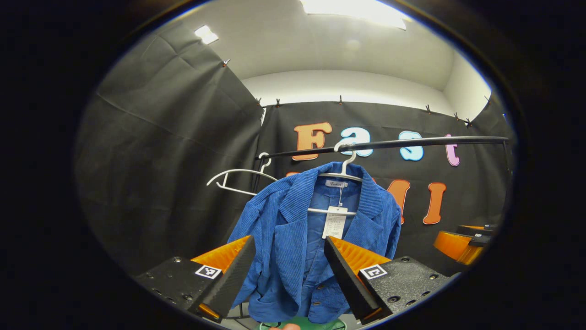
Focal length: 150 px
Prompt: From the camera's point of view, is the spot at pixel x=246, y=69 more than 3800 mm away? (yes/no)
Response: no

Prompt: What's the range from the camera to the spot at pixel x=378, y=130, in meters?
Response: about 0.834 m

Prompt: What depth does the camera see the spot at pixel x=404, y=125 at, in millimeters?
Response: about 772 mm

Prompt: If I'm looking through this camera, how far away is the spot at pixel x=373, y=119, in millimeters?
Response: about 869 mm

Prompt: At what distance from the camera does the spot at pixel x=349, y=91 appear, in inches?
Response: about 61.3 in

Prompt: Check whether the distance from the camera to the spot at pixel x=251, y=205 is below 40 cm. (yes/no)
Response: yes

